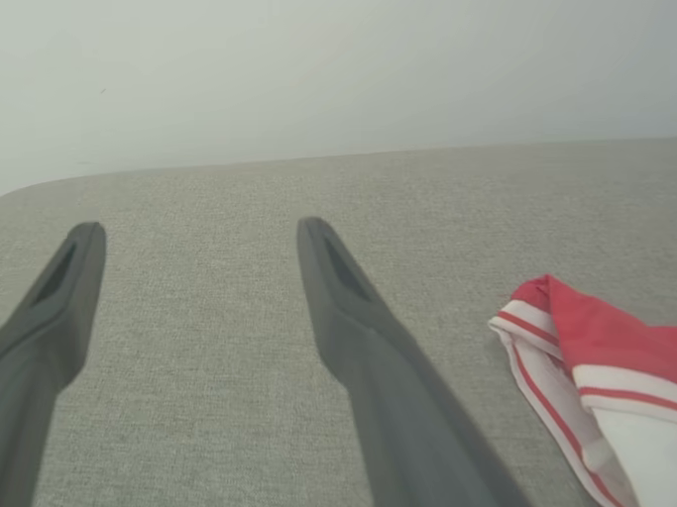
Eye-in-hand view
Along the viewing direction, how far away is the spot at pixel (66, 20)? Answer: Approx. 565 millimetres
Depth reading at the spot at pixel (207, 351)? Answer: Approx. 273 millimetres
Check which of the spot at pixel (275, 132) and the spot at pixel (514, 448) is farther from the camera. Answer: The spot at pixel (275, 132)
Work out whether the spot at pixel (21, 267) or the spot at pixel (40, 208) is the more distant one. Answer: The spot at pixel (40, 208)
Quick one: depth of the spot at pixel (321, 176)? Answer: Approx. 453 millimetres
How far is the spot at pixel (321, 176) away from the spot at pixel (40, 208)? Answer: Approx. 281 millimetres
